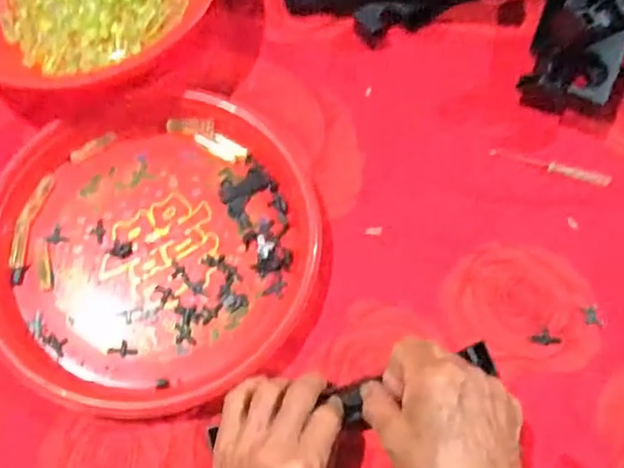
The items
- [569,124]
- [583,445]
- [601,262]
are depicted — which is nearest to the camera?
[583,445]

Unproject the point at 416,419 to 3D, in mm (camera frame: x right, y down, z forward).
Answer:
(57, 103, 327)

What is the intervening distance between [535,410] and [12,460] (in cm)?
36.3

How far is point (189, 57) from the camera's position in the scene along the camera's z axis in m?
0.519

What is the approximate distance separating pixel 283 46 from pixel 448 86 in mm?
152

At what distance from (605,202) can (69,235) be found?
419 mm

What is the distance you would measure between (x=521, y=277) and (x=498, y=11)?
9.86 inches

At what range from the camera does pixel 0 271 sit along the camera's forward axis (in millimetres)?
427

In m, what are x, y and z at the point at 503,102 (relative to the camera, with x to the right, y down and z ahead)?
(0.161, -0.111, 0.503)

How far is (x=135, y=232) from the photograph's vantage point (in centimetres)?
45.3

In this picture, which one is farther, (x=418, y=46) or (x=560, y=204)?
(x=418, y=46)

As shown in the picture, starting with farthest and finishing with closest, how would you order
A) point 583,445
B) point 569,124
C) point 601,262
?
1. point 569,124
2. point 601,262
3. point 583,445

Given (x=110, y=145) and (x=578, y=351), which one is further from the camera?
(x=110, y=145)

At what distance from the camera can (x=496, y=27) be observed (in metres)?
0.531

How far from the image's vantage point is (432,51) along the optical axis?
1.716 ft

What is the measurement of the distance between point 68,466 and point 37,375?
0.223 feet

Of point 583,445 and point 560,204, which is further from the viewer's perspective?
point 560,204

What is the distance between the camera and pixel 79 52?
504mm

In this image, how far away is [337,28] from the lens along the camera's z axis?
53.6cm

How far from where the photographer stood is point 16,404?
404 millimetres

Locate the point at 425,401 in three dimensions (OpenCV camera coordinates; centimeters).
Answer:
(6.3, 9.3, 32.7)

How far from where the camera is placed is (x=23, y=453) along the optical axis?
393 mm

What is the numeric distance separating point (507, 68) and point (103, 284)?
0.383 metres
